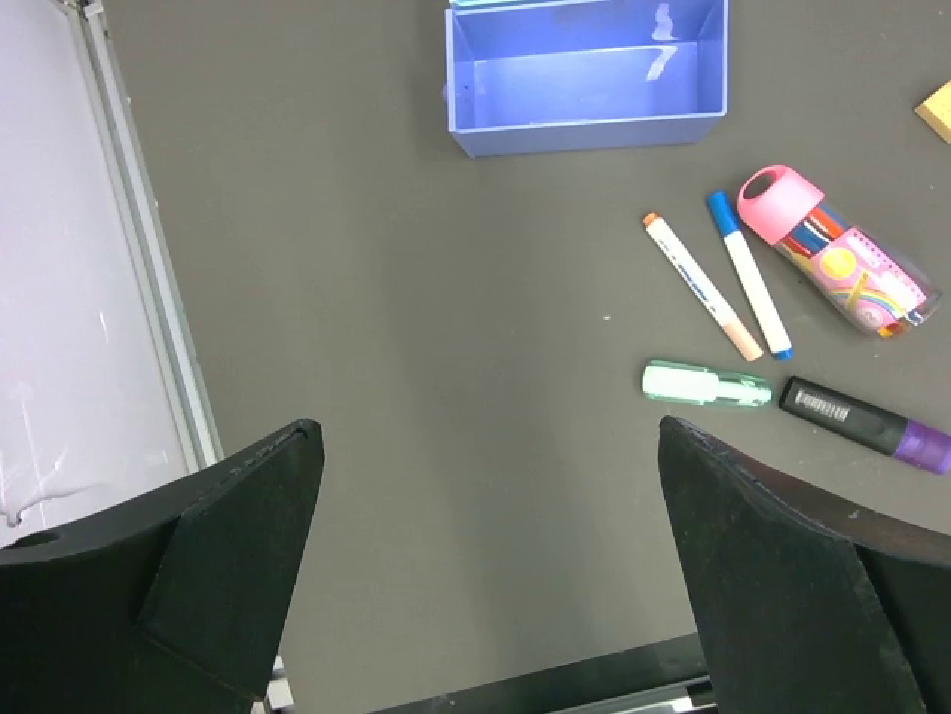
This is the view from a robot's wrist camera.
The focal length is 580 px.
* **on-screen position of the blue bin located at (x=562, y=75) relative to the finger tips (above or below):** above
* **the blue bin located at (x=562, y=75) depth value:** 0.417m
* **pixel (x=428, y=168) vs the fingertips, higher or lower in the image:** higher
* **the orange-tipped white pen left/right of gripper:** right
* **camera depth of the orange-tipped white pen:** 0.400m
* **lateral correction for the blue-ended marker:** right
